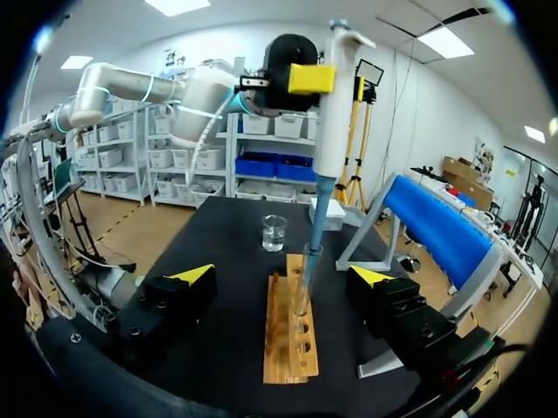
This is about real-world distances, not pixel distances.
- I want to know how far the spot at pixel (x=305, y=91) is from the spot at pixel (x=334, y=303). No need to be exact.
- 39 centimetres.
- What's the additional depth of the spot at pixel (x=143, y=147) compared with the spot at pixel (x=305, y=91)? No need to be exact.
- 206 centimetres.
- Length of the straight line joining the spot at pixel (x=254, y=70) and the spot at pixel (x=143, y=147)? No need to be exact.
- 202 centimetres.
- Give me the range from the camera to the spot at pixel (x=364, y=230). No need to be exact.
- 39 centimetres.
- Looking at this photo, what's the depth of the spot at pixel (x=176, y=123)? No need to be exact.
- 28 centimetres.
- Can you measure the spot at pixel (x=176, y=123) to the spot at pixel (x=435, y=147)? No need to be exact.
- 340 centimetres.
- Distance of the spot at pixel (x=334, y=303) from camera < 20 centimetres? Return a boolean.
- False
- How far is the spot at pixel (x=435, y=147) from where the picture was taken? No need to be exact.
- 216 centimetres.
